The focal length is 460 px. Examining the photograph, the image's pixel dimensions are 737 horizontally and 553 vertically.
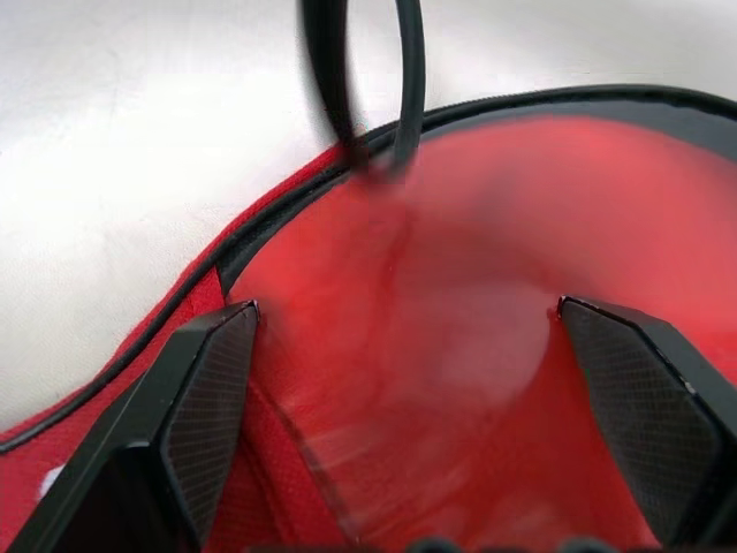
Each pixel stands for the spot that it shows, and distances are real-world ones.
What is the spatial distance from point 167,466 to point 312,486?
0.032 metres

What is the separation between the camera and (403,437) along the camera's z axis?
0.300ft

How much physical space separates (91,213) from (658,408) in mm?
142

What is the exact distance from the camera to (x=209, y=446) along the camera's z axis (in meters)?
0.071

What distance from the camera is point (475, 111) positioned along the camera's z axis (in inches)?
5.27

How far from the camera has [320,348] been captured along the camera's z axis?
0.098 m

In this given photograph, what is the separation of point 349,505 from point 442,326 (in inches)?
1.63

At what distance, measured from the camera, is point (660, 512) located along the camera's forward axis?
0.069 m

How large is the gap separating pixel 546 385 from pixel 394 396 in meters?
0.033

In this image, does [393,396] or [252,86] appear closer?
[393,396]

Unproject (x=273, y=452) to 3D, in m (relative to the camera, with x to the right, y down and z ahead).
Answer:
(-0.017, 0.033, 0.085)

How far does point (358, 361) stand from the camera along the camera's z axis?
97mm

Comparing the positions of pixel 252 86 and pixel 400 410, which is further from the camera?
pixel 252 86

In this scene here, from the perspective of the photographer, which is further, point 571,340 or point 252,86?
point 252,86

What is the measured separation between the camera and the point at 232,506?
0.256 ft

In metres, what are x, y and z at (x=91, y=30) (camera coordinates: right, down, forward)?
(-0.100, -0.090, 0.165)

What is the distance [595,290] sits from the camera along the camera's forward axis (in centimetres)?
10.5

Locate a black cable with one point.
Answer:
(409, 81)
